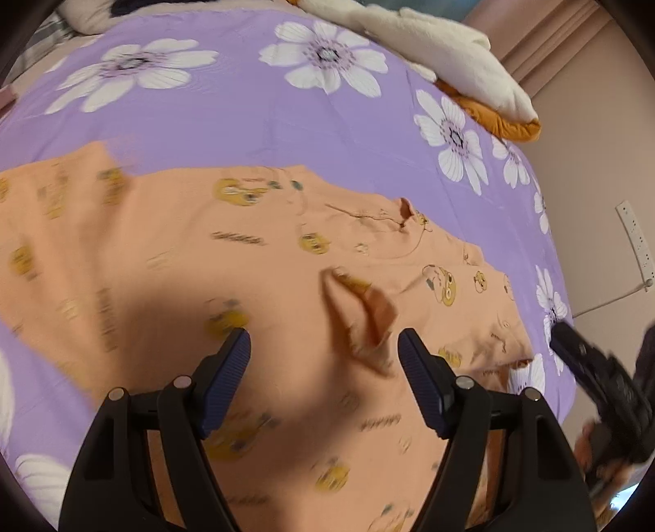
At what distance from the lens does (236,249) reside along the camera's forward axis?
0.152 meters

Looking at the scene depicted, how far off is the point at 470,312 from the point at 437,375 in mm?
190

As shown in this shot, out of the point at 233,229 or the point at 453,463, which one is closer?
the point at 453,463

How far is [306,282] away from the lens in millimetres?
164

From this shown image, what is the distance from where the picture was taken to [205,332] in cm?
12.2

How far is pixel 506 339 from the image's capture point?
23.4cm

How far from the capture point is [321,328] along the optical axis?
0.154m

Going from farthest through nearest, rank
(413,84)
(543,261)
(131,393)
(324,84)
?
(543,261) > (413,84) > (324,84) > (131,393)

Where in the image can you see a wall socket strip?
(635,237)

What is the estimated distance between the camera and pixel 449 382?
0.071 m

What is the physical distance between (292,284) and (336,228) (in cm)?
6.1

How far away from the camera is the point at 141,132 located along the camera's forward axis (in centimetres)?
15.3

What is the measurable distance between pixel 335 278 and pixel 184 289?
0.099 m

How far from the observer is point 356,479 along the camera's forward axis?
4.51 inches

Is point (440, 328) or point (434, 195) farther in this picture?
point (434, 195)

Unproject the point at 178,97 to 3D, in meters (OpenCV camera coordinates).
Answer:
(-0.161, -0.183, 0.188)

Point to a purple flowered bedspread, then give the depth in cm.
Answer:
[254, 119], 21.9 cm

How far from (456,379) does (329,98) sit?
355mm

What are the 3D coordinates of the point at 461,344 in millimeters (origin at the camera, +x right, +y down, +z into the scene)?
(124, 72, 204)
